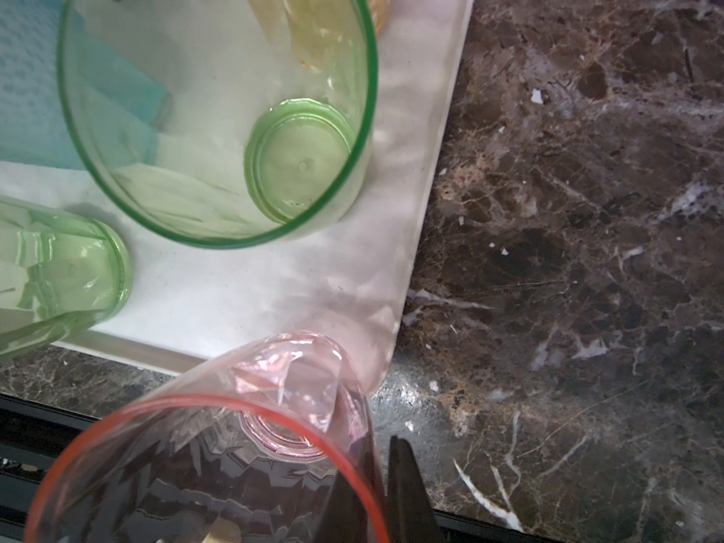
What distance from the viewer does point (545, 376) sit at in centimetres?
17.0

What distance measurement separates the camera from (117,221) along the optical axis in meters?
0.18

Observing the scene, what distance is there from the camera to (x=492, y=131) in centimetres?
16.6

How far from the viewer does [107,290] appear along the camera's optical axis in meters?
0.17

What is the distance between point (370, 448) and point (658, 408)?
0.18 m

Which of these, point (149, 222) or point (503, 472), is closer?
point (149, 222)

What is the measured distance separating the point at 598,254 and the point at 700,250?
54mm

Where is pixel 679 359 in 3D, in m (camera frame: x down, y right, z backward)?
(0.046, 0.180, -0.163)

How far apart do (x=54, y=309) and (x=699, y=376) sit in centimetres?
33.0

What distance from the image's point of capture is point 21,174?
0.18 meters

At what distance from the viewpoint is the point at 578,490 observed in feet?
0.56

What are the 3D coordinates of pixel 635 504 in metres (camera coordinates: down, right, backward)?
(0.129, 0.162, -0.169)

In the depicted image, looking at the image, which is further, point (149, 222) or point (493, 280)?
point (493, 280)

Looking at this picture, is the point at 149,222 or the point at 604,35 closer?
the point at 149,222

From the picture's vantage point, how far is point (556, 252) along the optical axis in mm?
166

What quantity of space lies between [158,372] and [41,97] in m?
0.14

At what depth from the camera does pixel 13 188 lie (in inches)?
7.31
